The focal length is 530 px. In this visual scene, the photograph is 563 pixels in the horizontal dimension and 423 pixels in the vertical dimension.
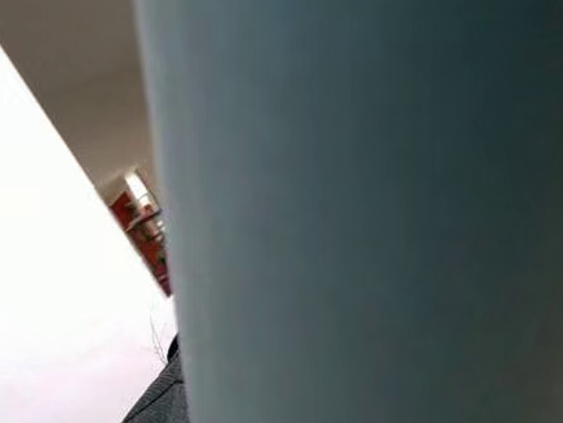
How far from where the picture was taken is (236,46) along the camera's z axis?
1.66 inches

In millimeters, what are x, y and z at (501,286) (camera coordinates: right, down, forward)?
(18, 6, 43)

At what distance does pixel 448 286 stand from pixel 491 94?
0.02 meters

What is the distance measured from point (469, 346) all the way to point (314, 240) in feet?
0.06

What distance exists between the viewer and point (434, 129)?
40 millimetres

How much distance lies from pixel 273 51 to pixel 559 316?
33mm

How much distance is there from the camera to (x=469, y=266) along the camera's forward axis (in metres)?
0.04

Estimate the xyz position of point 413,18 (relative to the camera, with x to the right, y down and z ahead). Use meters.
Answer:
(0.010, -0.014, 0.038)

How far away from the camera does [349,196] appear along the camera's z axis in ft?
0.14

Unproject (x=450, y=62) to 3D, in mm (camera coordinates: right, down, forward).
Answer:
(12, -11, 38)

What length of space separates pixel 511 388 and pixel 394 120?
0.03 meters

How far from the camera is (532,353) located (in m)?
0.04

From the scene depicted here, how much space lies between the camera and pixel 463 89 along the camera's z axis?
0.04 m

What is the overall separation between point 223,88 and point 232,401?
0.104 feet

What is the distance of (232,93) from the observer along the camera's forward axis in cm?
4.3

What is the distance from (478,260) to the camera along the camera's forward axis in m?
0.04

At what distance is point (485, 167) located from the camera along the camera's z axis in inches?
1.59
